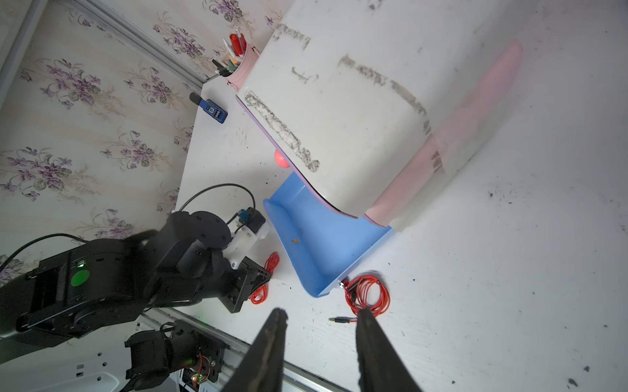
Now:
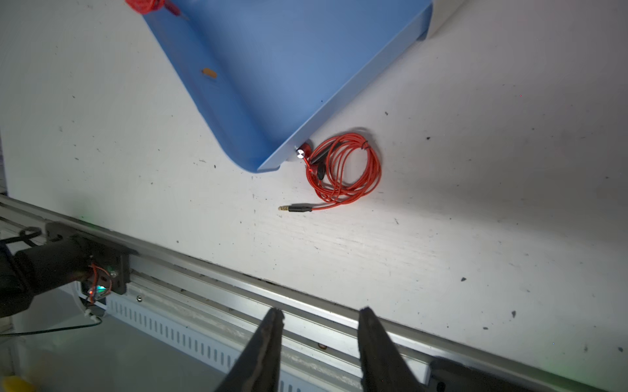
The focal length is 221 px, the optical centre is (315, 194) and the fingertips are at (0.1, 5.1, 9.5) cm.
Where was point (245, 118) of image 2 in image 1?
[311, 262]
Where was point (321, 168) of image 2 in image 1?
[354, 294]
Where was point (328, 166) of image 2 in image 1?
[358, 293]
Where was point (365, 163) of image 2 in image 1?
[379, 293]
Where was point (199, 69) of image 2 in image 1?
[290, 239]
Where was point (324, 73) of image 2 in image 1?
[353, 239]
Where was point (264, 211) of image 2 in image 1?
[319, 321]
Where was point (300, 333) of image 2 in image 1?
out of view
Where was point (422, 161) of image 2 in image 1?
[412, 293]
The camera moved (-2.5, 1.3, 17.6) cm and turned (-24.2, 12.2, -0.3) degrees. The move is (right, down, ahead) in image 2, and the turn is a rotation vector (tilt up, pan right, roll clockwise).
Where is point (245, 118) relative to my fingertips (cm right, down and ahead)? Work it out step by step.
Match in image 1: (311, 262)
Lens distortion: small, but non-square pixels can throw off triangulation
Estimated depth: about 21.7 cm
Right of the camera: about -6.9 cm
Down from the camera: about -7.0 cm
Offset = (right, down, depth) - fingertips = (-6.9, -7.0, 21.7) - (0.1, 5.1, 9.5) = (-7.0, -12.1, 12.2) cm
Would the fingertips close on that exact spot? no
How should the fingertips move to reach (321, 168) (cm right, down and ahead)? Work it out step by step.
Match in image 1: (354, 294)
Lens distortion: small, but non-square pixels can throw off triangulation
Estimated depth: about 20.3 cm
Right of the camera = (x - centre x) * depth / focal length = (321 - 315) * 20.3 / 221 = 0.6 cm
Down from the camera = (y - centre y) * depth / focal length = (168 - 194) * 20.3 / 221 = -2.4 cm
Offset = (right, down, depth) - fingertips = (0.6, -2.4, 20.3) - (0.1, 5.1, 9.5) = (0.5, -7.5, 10.8) cm
Would the fingertips close on that exact spot? no
